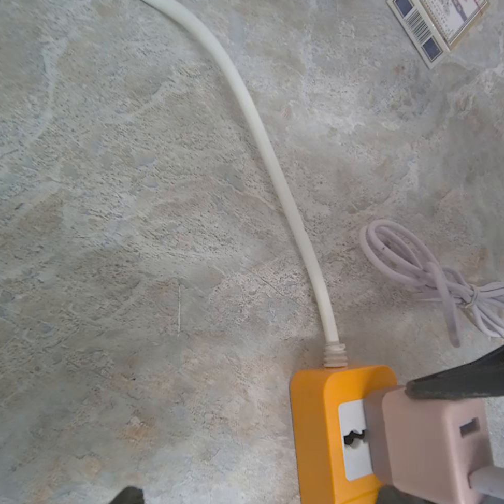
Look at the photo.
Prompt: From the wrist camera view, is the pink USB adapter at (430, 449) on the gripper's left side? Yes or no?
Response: no

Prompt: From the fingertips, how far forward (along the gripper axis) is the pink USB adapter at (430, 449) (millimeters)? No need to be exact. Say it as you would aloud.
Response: forty-three millimetres

